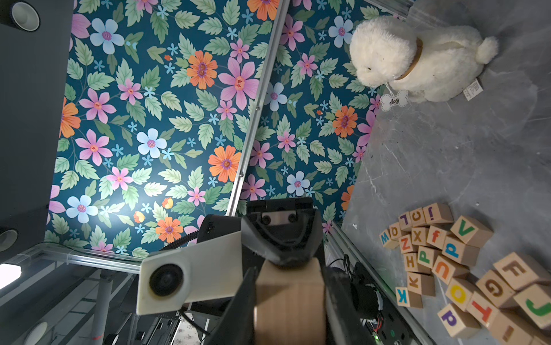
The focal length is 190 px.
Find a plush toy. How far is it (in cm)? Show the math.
Location: (431, 62)
Opposite edges: (417, 101), (426, 31)
Apparent size = √((426 − 417)² + (101 − 31)²) = 71 px
True size ≈ 13.2 cm
Depth = focal length × true size ÷ apparent size = 190 × 13.2 ÷ 71 = 35.3 cm
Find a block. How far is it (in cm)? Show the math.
Location: (471, 231)
Opposite edges: (464, 242), (479, 221)
Apparent size = √((479 − 464)² + (242 − 221)²) = 26 px
True size ≈ 3.6 cm
Depth = focal length × true size ÷ apparent size = 190 × 3.6 ÷ 26 = 26.3 cm
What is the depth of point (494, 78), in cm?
32.1
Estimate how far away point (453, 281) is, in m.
0.288
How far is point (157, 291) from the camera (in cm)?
14.4
